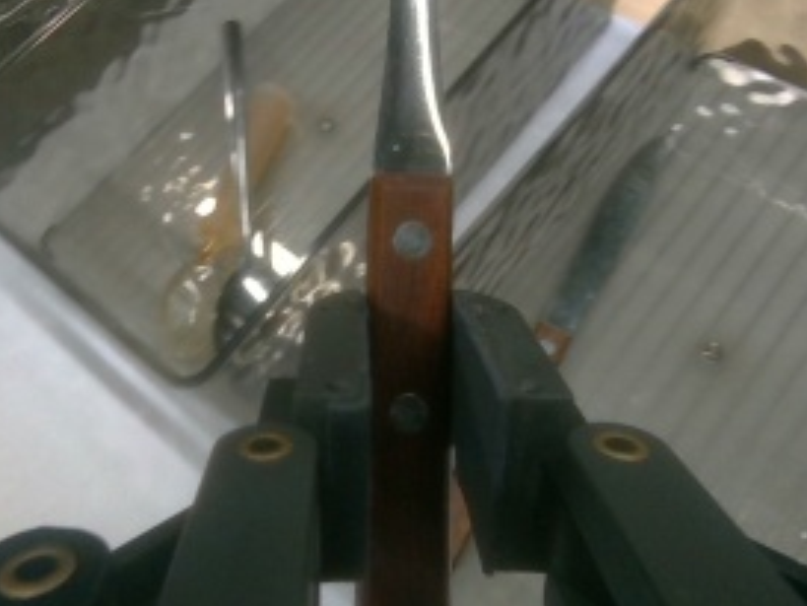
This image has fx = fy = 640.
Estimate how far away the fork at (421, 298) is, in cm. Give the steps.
True span ≈ 1.1 cm
Opposite edges: (368, 298), (451, 299)
Span in the image = √((451 - 368)² + (299 - 298)²) = 83 px
Depth = focal length × true span / span in the image = 640 × 1.1 / 83 = 8.5 cm
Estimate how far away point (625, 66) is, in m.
0.205
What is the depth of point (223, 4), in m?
0.307
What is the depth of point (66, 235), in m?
0.298
